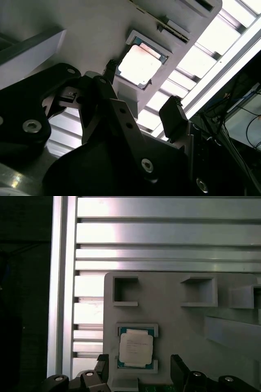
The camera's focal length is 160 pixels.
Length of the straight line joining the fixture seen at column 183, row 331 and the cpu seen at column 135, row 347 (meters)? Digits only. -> 0.072
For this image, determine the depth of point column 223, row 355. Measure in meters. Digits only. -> 0.224
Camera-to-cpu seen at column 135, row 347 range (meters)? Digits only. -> 0.211
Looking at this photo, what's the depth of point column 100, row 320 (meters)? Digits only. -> 0.236
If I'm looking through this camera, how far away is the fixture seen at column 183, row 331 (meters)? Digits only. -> 0.226
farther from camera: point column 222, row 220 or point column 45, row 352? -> point column 45, row 352
